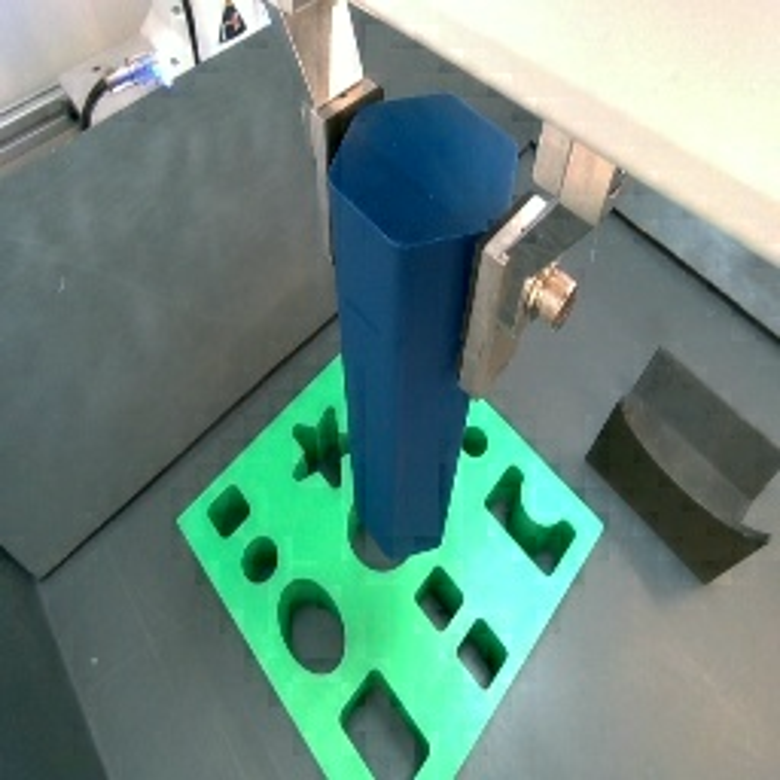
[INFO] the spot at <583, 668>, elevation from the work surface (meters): 0.000
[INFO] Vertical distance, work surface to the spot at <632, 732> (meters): 0.000
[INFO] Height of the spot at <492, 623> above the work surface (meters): 0.050
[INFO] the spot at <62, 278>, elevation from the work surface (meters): 0.124
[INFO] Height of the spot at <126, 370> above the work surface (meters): 0.065
